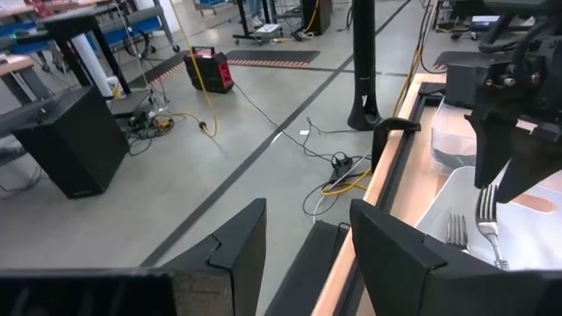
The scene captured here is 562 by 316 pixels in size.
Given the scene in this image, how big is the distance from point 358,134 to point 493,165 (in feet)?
5.863

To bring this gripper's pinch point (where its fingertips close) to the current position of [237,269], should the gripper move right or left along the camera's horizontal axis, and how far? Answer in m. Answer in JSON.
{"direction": "left", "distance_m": 0.020}

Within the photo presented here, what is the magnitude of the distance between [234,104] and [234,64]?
3.730 ft

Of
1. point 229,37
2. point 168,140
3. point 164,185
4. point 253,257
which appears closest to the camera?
point 253,257

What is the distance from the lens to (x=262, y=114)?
2.497 metres

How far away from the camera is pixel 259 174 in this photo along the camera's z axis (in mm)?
1857

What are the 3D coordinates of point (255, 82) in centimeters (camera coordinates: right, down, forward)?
(-30.9, -85.5, 309.5)

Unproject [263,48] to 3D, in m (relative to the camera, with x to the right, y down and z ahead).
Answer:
(-0.271, -1.546, 3.919)

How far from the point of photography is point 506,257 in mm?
326

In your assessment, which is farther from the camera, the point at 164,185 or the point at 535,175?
the point at 164,185

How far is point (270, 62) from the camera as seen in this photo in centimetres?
348.2

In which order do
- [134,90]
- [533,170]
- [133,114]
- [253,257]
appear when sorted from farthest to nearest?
[134,90], [133,114], [533,170], [253,257]

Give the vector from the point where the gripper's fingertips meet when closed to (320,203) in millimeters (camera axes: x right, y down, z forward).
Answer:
(197, 216, 1466)

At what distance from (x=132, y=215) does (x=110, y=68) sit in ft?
7.285

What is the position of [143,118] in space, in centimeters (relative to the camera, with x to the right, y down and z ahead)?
(-131.9, -39.3, 266.8)

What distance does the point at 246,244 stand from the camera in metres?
0.069

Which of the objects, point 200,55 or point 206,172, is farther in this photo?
point 200,55

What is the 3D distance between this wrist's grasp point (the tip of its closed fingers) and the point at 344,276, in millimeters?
256

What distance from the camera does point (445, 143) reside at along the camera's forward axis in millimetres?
445

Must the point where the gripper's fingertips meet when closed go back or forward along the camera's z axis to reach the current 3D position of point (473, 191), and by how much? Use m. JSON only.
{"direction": "forward", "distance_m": 0.239}

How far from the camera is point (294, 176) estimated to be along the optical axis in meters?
1.786

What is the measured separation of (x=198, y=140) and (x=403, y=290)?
7.793 feet

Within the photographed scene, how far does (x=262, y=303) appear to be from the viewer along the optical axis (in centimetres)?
118.5

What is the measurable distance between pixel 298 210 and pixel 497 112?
1342mm

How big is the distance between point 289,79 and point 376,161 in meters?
2.578

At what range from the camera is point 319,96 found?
8.577 feet

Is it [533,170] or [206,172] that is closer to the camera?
[533,170]
